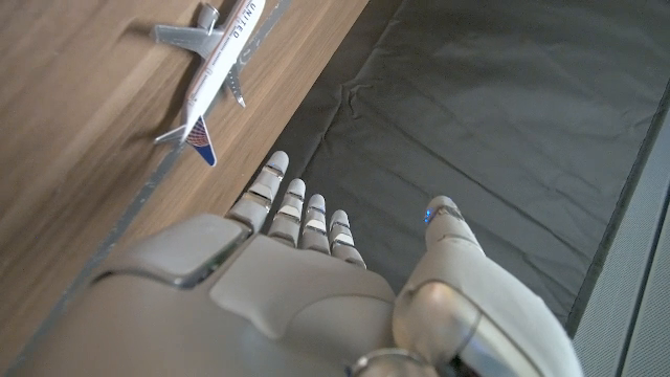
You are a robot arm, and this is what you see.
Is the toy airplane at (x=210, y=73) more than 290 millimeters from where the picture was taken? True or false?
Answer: False.
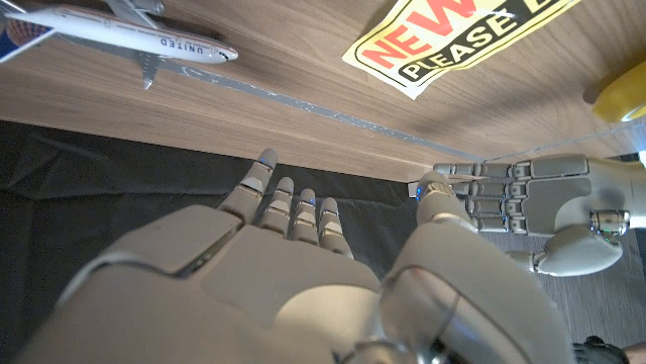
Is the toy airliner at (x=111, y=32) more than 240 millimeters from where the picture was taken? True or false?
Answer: False.
